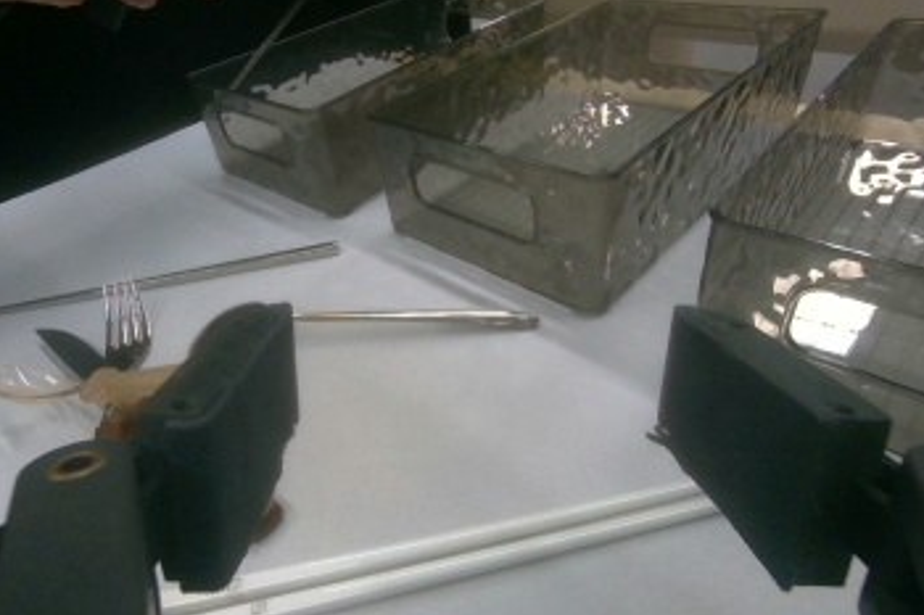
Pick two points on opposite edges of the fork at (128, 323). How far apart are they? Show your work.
Real size ≈ 2.4 cm
Opposite edges: (107, 325), (149, 323)
Size in the image = √((149 − 107)² + (325 − 323)²) = 42 px
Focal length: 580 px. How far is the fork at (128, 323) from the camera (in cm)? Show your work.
Distance = focal length × real size ÷ size in the image = 580 × 2.4 ÷ 42 = 33.1 cm
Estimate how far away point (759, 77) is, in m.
0.313
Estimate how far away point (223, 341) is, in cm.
8.1
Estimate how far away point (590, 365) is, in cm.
25.8
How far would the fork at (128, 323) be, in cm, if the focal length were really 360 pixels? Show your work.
Distance = focal length × real size ÷ size in the image = 360 × 2.4 ÷ 42 = 20.6 cm
